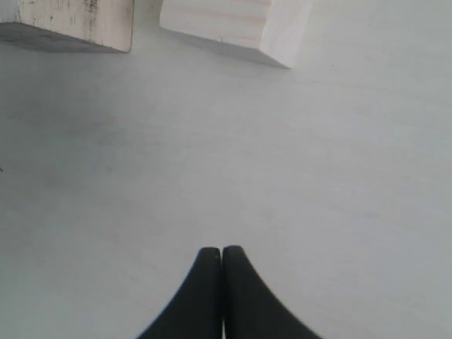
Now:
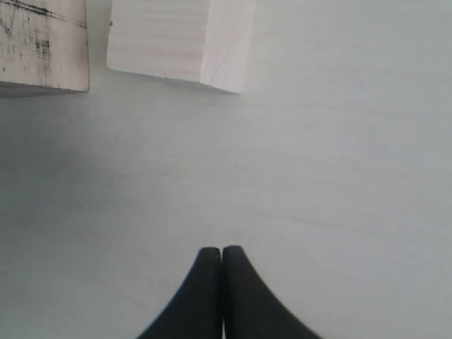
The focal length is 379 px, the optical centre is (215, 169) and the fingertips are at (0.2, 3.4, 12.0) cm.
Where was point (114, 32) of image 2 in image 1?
out of view
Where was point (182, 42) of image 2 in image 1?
[245, 4]
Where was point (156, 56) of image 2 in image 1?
[215, 18]
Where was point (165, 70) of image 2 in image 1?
[222, 33]
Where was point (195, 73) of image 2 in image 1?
[255, 39]
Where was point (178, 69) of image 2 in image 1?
[237, 34]
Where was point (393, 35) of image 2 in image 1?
out of view
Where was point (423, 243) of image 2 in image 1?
out of view
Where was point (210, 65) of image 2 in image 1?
[270, 33]
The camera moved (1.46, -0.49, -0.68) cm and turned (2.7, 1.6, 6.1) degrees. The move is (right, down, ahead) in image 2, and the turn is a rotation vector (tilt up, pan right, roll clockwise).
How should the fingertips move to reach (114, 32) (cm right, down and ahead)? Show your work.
Match in image 1: out of view, so can't triangulate
Depth ≈ 17.3 cm
Right of the camera = (x - centre x) · depth / focal length = (114 - 215) · 17.3 / 379 = -4.6 cm
Down from the camera = (y - centre y) · depth / focal length = (32 - 169) · 17.3 / 379 = -6.3 cm
Offset = (right, down, depth) - fingertips = (-4.6, -6.3, 17.3) - (0.2, 3.4, 12.0) = (-4.8, -9.7, 5.3) cm
Is that point where the fingertips would close? no
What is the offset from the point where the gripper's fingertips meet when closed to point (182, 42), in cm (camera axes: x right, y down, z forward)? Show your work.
Match in image 1: (245, 4)
Lens distortion: small
Corrected for the turn = (245, 4) rotated by (-2.7, -1.6, -6.1) degrees = (218, 23)
Shift in x = 218 - 182 = 36 px
Pixels from centre = 218 - 215 = 3 px
Depth = (focal length · move right - pixels from centre · move ahead) / shift = (379 · 1.46 - 3 · (-0.68)) / 36 = (553.34 - (-2.04)) / 36 = 555.38 / 36 = 15.4 cm
Right of the camera = (x - centre x) · depth / focal length = (182 - 215) · 15.4 / 379 = -1.3 cm
Down from the camera = (y - centre y) · depth / focal length = (42 - 169) · 15.4 / 379 = -5.2 cm
Offset = (right, down, depth) - fingertips = (-1.3, -5.2, 15.4) - (0.2, 3.4, 12.0) = (-1.5, -8.6, 3.4) cm
Is that point where the fingertips would close? no
